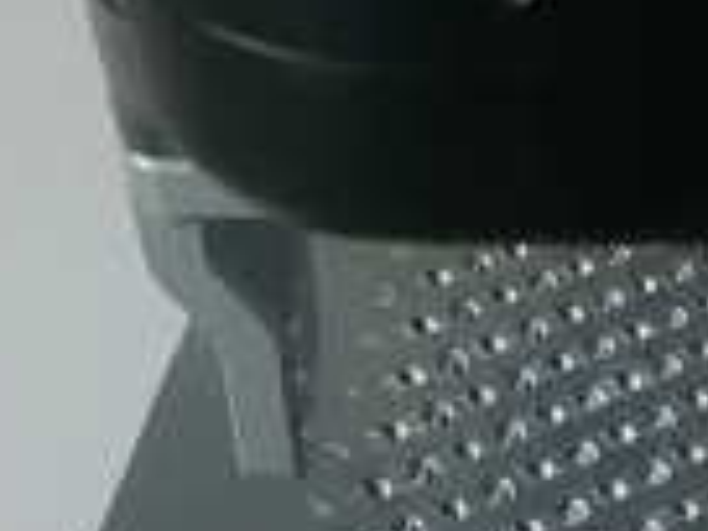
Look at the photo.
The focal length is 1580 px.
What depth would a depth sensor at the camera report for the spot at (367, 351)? Maybe 435 mm.
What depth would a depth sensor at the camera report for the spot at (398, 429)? Maybe 419 mm.
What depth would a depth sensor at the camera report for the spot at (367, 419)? Maybe 418 mm.
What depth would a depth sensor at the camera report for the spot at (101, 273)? Maybe 455 mm.
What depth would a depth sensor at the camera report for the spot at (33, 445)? Maybe 408 mm.
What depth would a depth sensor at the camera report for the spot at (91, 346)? Maybe 435 mm.
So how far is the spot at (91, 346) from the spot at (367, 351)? Best guess: 75 mm.
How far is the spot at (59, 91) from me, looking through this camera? Somewhere near 501 mm.
